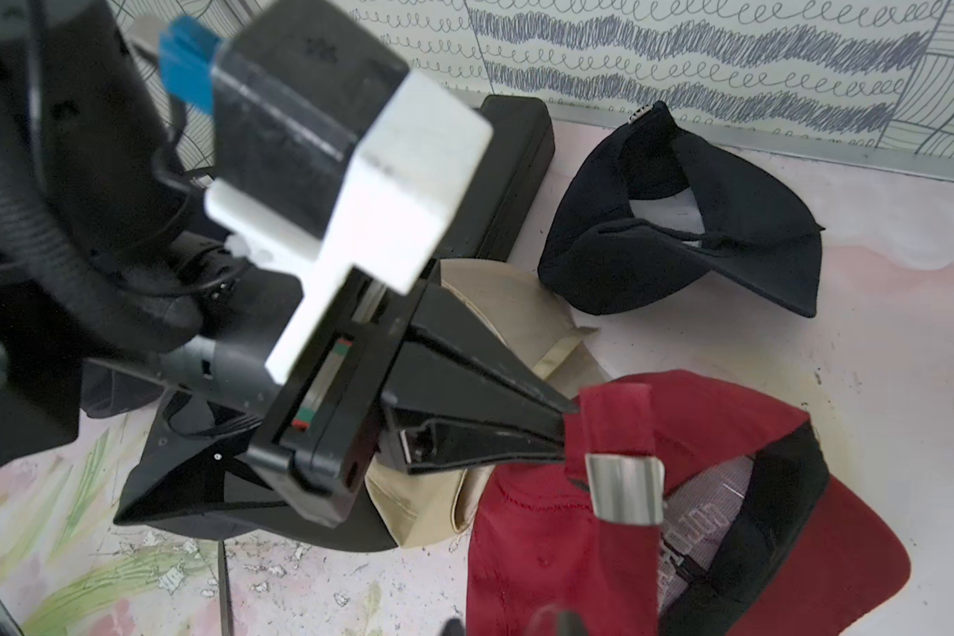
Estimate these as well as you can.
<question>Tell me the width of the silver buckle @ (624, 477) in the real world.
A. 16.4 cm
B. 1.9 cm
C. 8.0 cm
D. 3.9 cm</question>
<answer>B</answer>
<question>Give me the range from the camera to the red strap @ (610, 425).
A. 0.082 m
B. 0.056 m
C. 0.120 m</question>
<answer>C</answer>
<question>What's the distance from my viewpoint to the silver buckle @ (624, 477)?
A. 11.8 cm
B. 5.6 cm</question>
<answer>A</answer>
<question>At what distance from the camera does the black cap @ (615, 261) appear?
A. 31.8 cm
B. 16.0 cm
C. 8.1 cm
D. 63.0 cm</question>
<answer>A</answer>
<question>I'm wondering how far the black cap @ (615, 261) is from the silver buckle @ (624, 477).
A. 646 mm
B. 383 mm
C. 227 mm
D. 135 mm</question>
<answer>C</answer>
